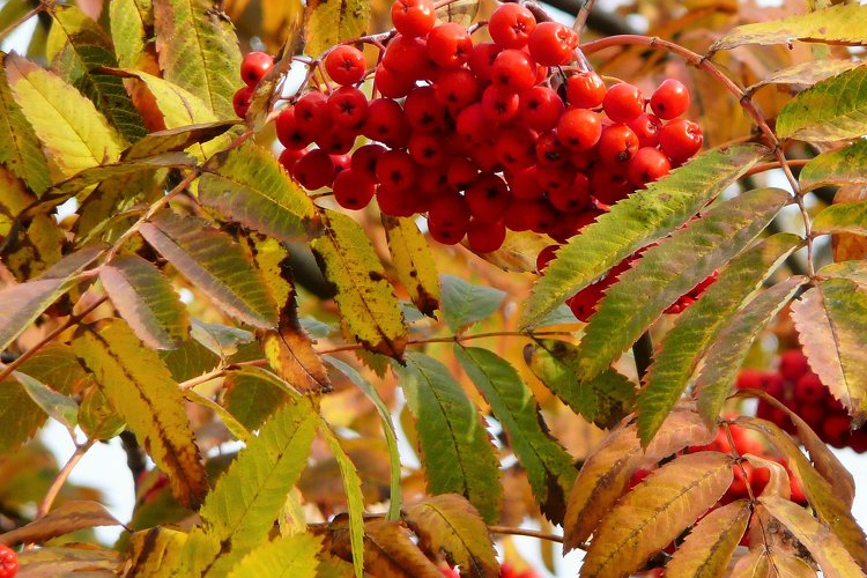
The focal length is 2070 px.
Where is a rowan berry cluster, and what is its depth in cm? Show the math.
Pixel: (475, 127)
Endpoints: (235, 105), (702, 146)
Span in pixels = sqrt((702 - 235)**2 + (146 - 105)**2) = 469 px
Physical span ~ 8.8 cm
Depth = focal length * physical span / span in pixels = 2070 * 8.8 / 469 = 38.8 cm
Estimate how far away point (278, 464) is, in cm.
34.9
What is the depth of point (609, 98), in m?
0.385
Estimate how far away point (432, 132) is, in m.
0.392
